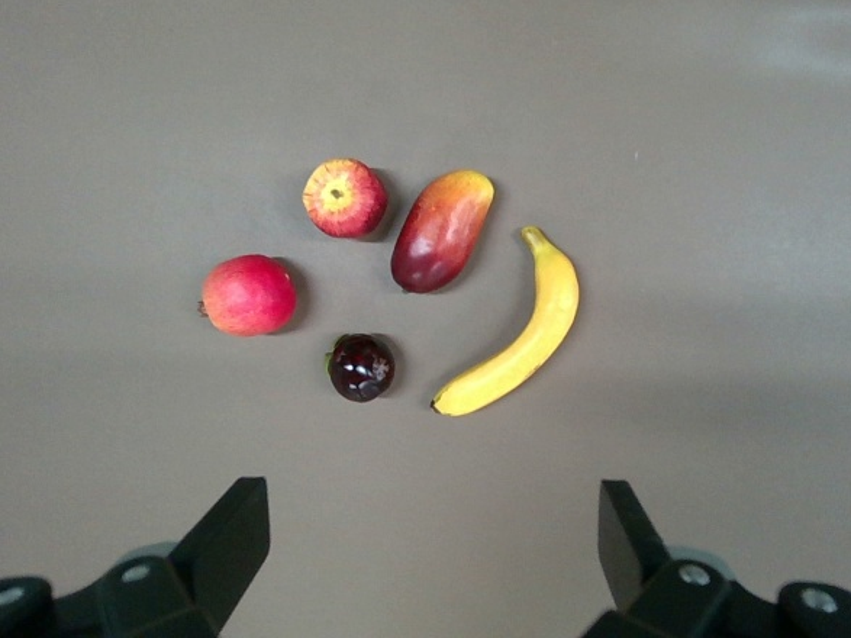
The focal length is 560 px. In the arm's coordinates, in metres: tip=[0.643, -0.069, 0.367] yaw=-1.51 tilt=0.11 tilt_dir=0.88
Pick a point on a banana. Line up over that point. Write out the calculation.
Banana: at (497, 376)
Where the gripper would land: (488, 358)
Offset right in the picture ≈ 0.009 m
Offset up in the picture ≈ -0.016 m
Picture right, in the arm's axes = (cos(yaw), sin(yaw)) = (cos(-1.51), sin(-1.51)) = (0.061, -0.998)
Picture up, in the arm's axes = (-sin(yaw), cos(yaw)) = (0.998, 0.061)
Move = offset right × picture right + offset up × picture up = 0.009 × (0.061, -0.998) + (-0.016) × (0.998, 0.061) = (-0.015, -0.010) m
New position = tip + move = (0.643, -0.069) + (-0.015, -0.010) = (0.628, -0.079) m
Length of the move = √((-0.015)² + (-0.010)²) = 0.018 m
Lined up to begin with (within 0.02 m)? 0.018 < 0.02, so yes
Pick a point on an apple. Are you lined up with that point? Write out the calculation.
Apple: at (342, 195)
Where the gripper would land: (488, 358)
Offset right in the picture ≈ -0.117 m
Offset up in the picture ≈ 0.144 m
Picture right, in the arm's axes = (cos(yaw), sin(yaw)) = (cos(-1.51), sin(-1.51)) = (0.061, -0.998)
Picture up, in the arm's axes = (-sin(yaw), cos(yaw)) = (0.998, 0.061)
Move = offset right × picture right + offset up × picture up = -0.117 × (0.061, -0.998) + 0.144 × (0.998, 0.061) = (0.137, 0.126) m
New position = tip + move = (0.643, -0.069) + (0.137, 0.126) = (0.780, 0.057) m
Length of the move = √(0.137² + 0.126²) = 0.186 m
Lined up (within 0.02 m)? 0.186 ≥ 0.02, so no
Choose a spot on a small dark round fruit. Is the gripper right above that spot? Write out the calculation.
Small dark round fruit: at (358, 363)
Where the gripper would land: (488, 358)
Offset right in the picture ≈ -0.112 m
Offset up in the picture ≈ 0.000 m
Picture right, in the arm's axes = (cos(yaw), sin(yaw)) = (cos(-1.51), sin(-1.51)) = (0.061, -0.998)
Picture up, in the arm's axes = (-sin(yaw), cos(yaw)) = (0.998, 0.061)
Move = offset right × picture right + offset up × picture up = -0.112 × (0.061, -0.998) + 0.000 × (0.998, 0.061) = (-0.007, 0.112) m
New position = tip + move = (0.643, -0.069) + (-0.007, 0.112) = (0.636, 0.043) m
Length of the move = √((-0.007)² + 0.112²) = 0.112 m
Lined up (within 0.02 m)? 0.112 ≥ 0.02, so no
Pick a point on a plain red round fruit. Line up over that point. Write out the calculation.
Plain red round fruit: at (250, 293)
Where the gripper would land: (488, 358)
Offset right in the picture ≈ -0.204 m
Offset up in the picture ≈ 0.063 m
Picture right, in the arm's axes = (cos(yaw), sin(yaw)) = (cos(-1.51), sin(-1.51)) = (0.061, -0.998)
Picture up, in the arm's axes = (-sin(yaw), cos(yaw)) = (0.998, 0.061)
Move = offset right × picture right + offset up × picture up = -0.204 × (0.061, -0.998) + 0.063 × (0.998, 0.061) = (0.050, 0.207) m
New position = tip + move = (0.643, -0.069) + (0.050, 0.207) = (0.693, 0.138) m
Length of the move = √(0.050² + 0.207²) = 0.213 m
Lined up to begin with (within 0.02 m)? 0.213 ≥ 0.02, so no
